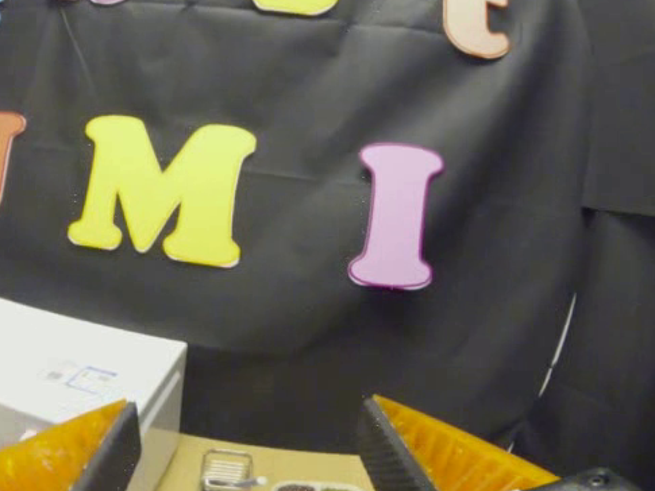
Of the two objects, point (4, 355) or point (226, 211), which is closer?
point (4, 355)

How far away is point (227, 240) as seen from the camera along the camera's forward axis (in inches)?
31.73

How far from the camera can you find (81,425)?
0.112 meters

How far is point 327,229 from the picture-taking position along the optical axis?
2.650 ft

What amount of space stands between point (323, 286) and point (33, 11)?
96.1 centimetres

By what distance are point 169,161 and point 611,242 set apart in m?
0.920

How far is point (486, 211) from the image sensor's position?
2.716 feet

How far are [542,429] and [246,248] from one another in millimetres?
806

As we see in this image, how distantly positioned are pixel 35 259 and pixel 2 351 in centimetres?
37.5

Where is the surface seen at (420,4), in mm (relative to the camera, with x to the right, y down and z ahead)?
(234, -586, 791)

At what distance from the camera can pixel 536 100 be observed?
82.0 centimetres

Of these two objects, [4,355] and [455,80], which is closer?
[4,355]

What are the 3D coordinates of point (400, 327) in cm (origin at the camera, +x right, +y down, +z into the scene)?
(14.7, 18.0, 82.9)

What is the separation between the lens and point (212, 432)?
0.820m

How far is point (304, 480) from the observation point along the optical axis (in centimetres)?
64.2

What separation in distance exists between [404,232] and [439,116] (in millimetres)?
272

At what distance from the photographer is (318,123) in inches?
31.64

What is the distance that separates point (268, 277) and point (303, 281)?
67mm

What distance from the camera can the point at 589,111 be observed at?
0.829 meters

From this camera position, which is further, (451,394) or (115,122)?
(451,394)

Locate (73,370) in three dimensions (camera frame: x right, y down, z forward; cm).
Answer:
(-31.6, 18.7, 46.0)
